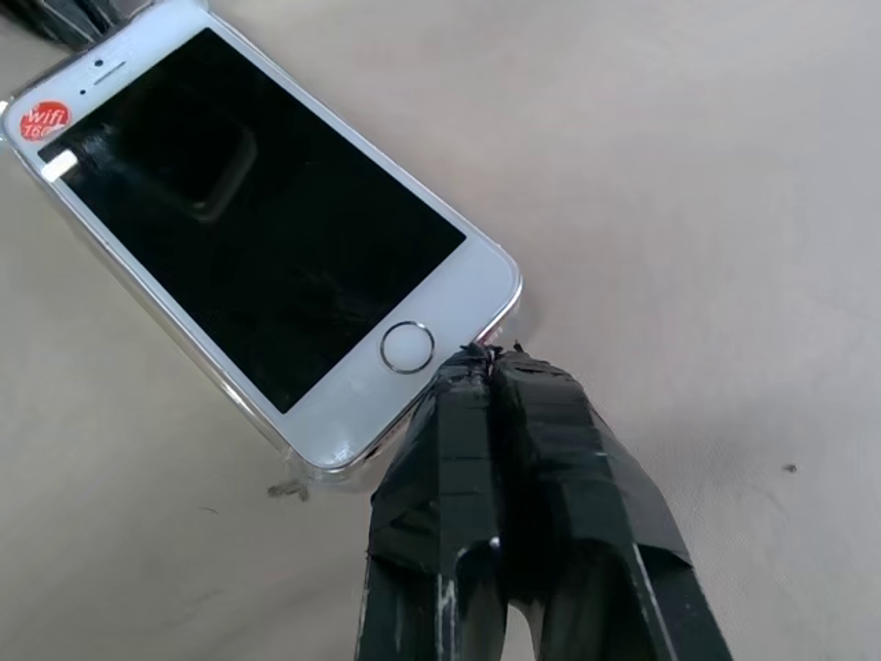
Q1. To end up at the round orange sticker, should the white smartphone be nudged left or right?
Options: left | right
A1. left

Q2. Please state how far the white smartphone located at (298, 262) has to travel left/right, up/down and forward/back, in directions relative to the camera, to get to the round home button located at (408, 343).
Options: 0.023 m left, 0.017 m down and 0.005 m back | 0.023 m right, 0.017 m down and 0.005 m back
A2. 0.023 m right, 0.017 m down and 0.005 m back

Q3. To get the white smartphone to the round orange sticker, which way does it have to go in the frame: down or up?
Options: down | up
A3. up

